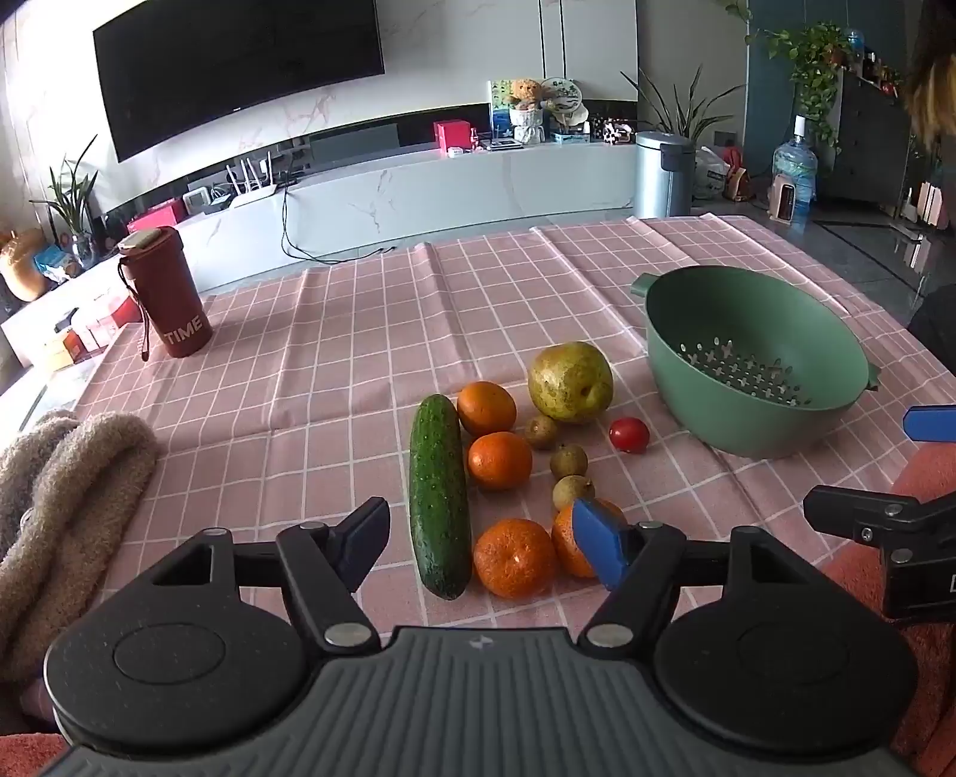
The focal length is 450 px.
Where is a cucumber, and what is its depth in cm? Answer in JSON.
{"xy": [440, 496], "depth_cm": 25.3}
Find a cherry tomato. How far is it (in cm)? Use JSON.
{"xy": [629, 435], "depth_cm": 29.8}
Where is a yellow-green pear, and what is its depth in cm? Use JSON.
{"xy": [571, 383], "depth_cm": 29.4}
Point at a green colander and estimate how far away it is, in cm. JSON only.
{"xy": [753, 359], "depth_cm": 36.9}
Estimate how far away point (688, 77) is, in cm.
162.0
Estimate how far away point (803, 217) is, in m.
1.764
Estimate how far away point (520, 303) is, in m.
0.472
